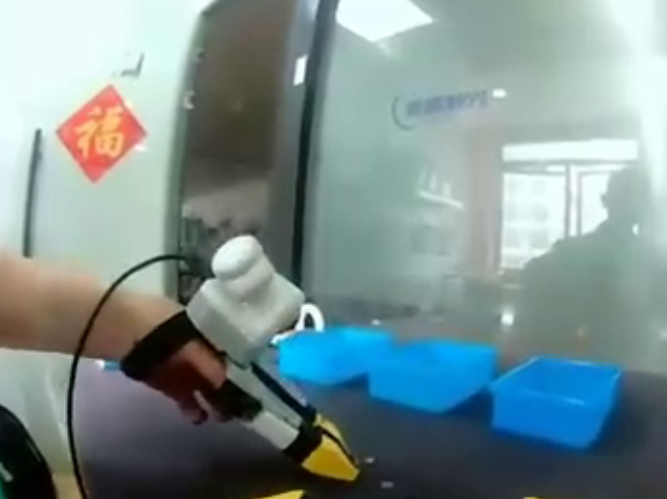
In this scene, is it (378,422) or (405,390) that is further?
(405,390)

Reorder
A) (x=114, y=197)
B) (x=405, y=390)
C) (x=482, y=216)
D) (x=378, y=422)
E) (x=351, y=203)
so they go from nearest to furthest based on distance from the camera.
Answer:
(x=378, y=422) < (x=405, y=390) < (x=482, y=216) < (x=351, y=203) < (x=114, y=197)

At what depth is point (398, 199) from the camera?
914 millimetres

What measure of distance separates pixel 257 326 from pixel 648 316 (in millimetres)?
623

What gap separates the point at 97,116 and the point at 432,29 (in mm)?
1452

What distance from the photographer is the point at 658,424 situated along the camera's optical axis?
319 mm

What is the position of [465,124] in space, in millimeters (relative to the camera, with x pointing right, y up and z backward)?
(262, 269, -797)

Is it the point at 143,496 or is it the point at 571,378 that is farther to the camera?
the point at 571,378

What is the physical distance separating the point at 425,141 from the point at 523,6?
386 millimetres

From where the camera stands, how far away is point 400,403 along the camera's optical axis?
18.24 inches

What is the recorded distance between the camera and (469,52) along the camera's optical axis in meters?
0.793

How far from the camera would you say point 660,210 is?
1.703 ft

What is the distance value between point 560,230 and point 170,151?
1.690 metres

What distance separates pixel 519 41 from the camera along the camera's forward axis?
0.711m

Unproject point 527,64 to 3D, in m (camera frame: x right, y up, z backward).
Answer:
(0.362, 0.390, -0.700)

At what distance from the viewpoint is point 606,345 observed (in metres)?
0.576

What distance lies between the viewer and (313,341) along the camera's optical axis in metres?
0.666
